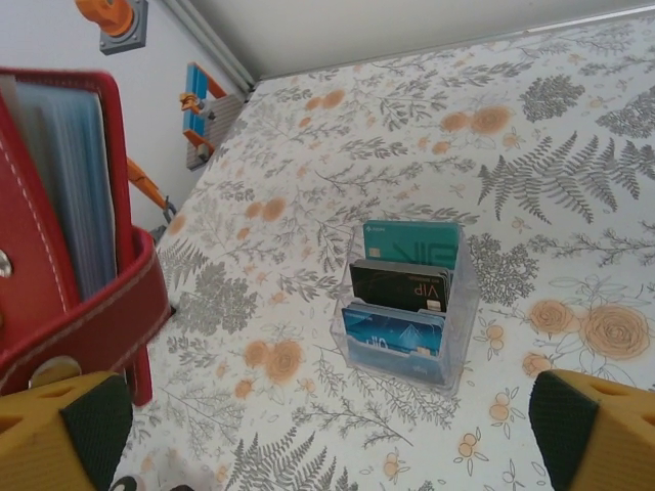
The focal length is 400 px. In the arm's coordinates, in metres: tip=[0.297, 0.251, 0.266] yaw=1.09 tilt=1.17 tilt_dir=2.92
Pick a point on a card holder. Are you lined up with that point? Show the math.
Card holder: pixel (61, 257)
Spot straight below the gripper: (527, 488)
Gap right in the image ≈ -0.050 m
Gap up in the image ≈ 0.029 m
Image right, in the arm's axes = (cos(yaw), sin(yaw)) = (cos(1.09), sin(1.09)) = (0.462, 0.887)
Image up, in the arm's axes = (-sin(yaw), cos(yaw)) = (-0.887, 0.462)
Move = gap right · image right + gap up · image up = -0.050 · (0.462, 0.887) + 0.029 · (-0.887, 0.462) = (-0.049, -0.031) m
Target = tip + move = (0.297, 0.251) + (-0.049, -0.031) = (0.248, 0.220) m
Distance to move = √((-0.049)² + (-0.031)²) = 0.058 m
Lined up (within 0.02 m)? 0.058 ≥ 0.02, so no
